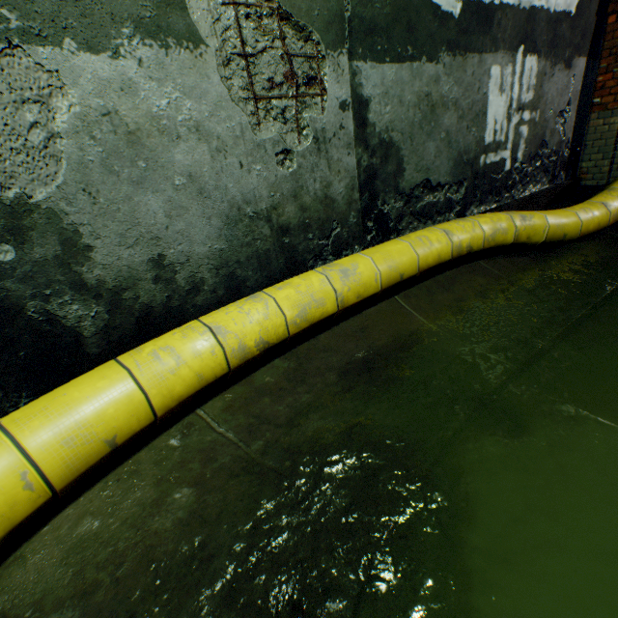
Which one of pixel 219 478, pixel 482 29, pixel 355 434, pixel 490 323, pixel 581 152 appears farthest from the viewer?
pixel 581 152

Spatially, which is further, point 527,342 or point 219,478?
point 527,342

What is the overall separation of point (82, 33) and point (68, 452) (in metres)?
1.89

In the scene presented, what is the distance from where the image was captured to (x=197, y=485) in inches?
61.6

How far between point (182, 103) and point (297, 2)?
1103 mm

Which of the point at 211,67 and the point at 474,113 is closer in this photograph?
the point at 211,67

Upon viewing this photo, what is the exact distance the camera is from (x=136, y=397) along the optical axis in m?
1.49

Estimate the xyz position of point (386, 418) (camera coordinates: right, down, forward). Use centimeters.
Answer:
(48, 67, 189)

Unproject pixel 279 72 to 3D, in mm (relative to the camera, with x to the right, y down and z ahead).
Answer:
(-202, -1622, 2123)

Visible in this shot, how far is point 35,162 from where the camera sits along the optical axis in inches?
54.9

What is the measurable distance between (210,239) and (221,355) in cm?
81

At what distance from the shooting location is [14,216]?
1.37 meters

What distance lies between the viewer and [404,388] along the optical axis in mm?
2094

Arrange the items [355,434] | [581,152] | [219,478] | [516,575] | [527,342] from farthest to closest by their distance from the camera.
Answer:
[581,152] → [527,342] → [355,434] → [219,478] → [516,575]

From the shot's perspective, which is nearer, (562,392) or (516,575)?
(516,575)

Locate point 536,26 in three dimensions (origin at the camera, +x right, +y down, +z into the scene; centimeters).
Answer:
(254, -315, 345)

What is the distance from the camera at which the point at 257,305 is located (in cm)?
202

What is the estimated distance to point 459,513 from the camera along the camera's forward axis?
1.48 meters

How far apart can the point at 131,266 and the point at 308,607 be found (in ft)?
5.92

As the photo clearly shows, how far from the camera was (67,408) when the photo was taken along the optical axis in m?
1.33

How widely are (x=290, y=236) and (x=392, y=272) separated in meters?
0.92

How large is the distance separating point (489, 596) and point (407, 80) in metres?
3.51

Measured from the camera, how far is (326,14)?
7.20 feet
